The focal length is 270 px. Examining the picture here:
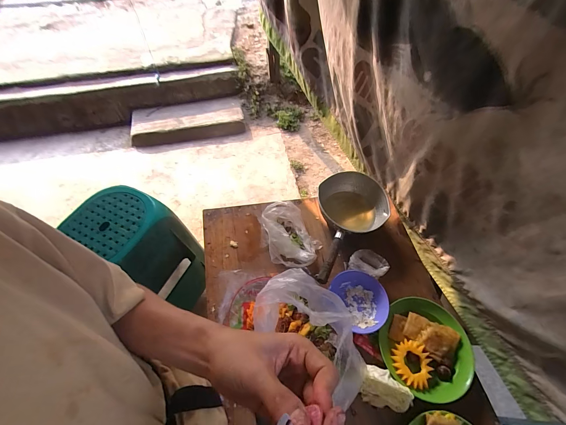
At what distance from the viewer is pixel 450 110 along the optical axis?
714 millimetres

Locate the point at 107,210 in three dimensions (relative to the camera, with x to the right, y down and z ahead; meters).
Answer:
(-0.577, -0.008, 0.894)

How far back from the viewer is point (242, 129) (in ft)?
7.75

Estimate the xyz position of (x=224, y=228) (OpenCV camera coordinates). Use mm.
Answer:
(-172, 48, 797)

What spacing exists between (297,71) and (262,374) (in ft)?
5.04

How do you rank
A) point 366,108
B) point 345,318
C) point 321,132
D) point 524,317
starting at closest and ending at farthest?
1. point 345,318
2. point 524,317
3. point 366,108
4. point 321,132

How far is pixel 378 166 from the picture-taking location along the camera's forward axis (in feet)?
3.65

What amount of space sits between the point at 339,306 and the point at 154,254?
0.73 meters

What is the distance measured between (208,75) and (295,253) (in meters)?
2.25

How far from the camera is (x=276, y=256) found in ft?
2.39

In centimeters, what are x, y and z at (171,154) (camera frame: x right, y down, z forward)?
(-87.3, -45.4, 213.0)

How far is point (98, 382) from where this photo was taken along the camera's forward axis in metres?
0.24

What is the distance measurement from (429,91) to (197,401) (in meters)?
0.89

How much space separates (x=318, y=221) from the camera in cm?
84.6

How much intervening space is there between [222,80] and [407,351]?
249.8cm

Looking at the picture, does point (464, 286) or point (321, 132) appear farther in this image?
point (321, 132)

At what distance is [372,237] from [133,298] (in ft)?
2.34

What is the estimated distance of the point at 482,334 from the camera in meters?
0.91

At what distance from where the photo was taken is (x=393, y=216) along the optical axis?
0.88 meters

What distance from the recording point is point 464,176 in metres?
0.79

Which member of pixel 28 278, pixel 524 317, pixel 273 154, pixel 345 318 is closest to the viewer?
pixel 28 278

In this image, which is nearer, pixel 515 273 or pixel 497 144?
pixel 497 144

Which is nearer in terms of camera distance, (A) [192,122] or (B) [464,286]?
(B) [464,286]
